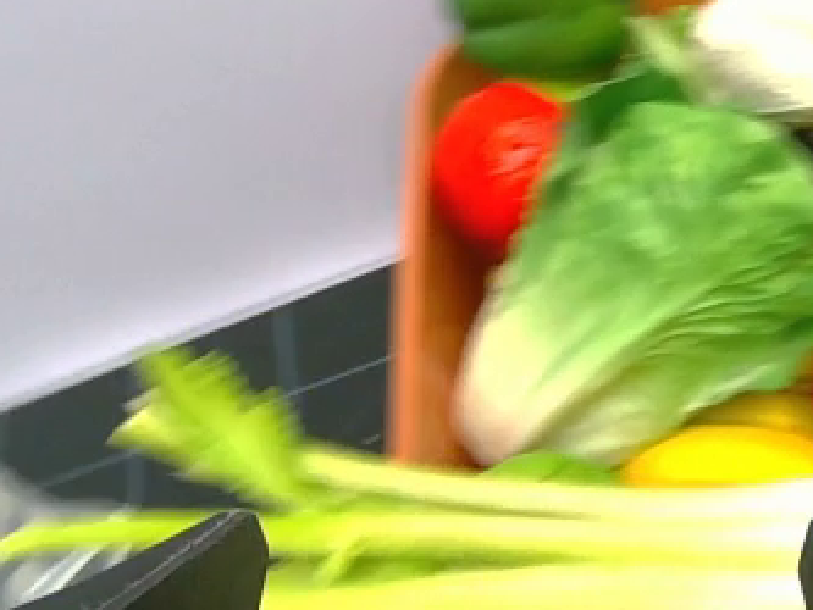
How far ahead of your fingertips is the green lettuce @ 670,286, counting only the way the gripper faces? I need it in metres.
About 0.176 metres

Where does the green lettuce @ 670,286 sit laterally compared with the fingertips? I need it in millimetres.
Right 46 millimetres

